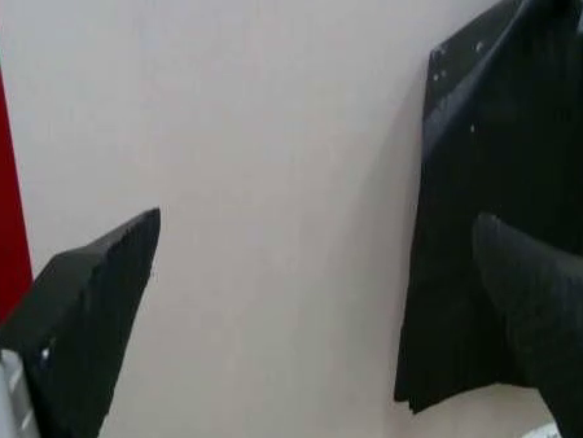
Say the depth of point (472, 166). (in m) Close to 0.424 metres.
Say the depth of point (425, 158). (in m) Close to 0.423 metres.
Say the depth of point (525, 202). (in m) Close to 0.439 metres.
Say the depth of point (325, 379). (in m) Close to 0.540 metres.
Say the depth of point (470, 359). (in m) Close to 0.479 metres.
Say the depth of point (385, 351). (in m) Close to 0.529 metres.
